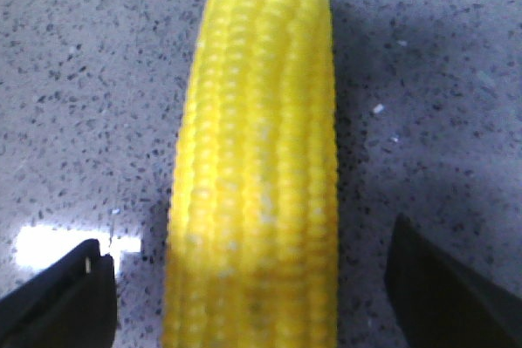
The bright yellow corn cob at (251, 276) sits 0.01 metres from the gripper's fingertips.
